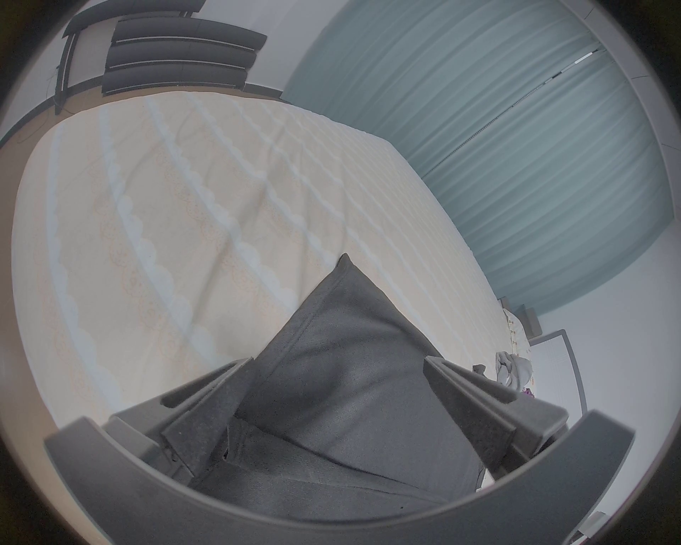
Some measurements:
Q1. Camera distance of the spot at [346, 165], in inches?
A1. Approximately 15.1 inches

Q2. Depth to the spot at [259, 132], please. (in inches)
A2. Approximately 9.8 inches

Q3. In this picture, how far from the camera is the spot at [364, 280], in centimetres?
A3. Approximately 22.6 centimetres

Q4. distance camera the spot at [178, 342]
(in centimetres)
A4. Approximately 9.7 centimetres

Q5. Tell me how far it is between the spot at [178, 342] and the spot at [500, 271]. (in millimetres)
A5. Approximately 1890 millimetres

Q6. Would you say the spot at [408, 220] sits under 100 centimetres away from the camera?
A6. Yes

